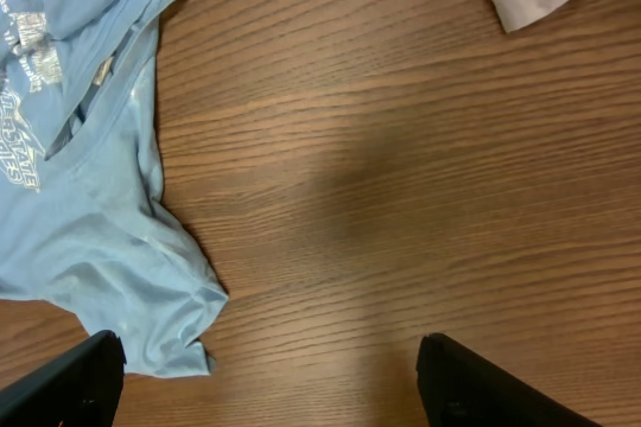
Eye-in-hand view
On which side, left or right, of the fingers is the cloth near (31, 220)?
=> left
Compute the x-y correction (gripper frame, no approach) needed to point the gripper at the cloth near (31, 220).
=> 9.4 inches to the left / 3.7 inches down
